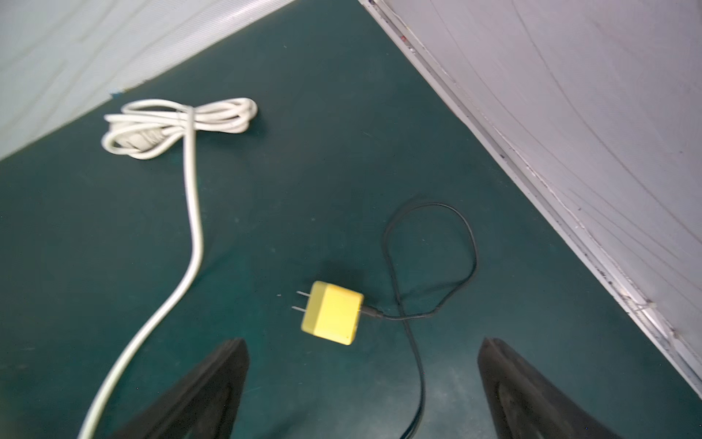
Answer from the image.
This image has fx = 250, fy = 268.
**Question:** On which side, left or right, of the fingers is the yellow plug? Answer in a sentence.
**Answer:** Relative to the gripper, the yellow plug is on the left.

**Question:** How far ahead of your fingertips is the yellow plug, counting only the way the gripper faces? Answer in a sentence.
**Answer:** The forward distance from the fingertips along the tool axis to the yellow plug is 3.5 inches.

